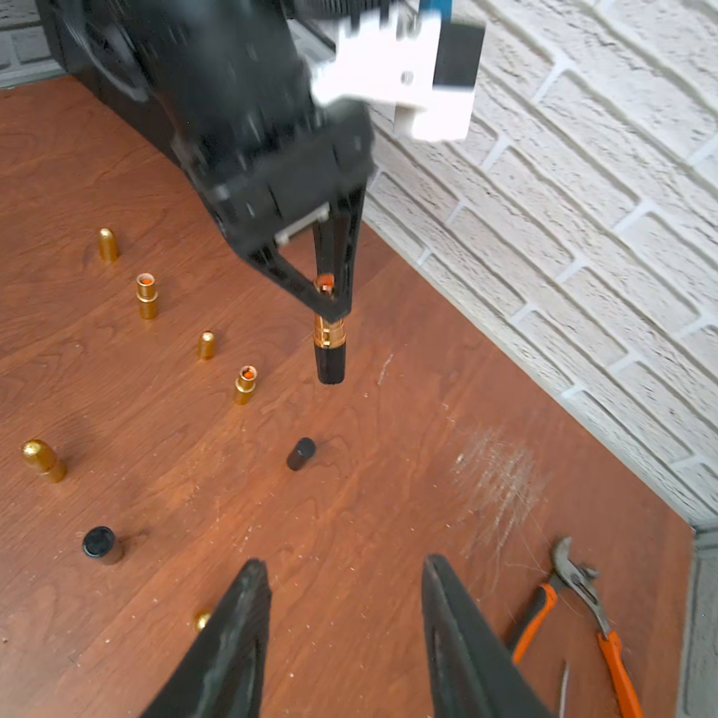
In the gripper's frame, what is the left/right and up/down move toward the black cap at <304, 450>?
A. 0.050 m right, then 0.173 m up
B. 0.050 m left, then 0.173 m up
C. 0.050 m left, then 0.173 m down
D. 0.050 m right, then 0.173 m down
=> C.
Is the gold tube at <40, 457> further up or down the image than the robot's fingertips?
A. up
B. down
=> A.
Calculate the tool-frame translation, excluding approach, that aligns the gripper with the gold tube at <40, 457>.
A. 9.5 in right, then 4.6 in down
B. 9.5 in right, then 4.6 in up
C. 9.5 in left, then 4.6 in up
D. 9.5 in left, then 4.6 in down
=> D.
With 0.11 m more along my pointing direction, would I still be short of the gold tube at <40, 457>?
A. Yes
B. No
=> A.
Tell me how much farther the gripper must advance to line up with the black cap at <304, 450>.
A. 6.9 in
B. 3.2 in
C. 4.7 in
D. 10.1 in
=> D.
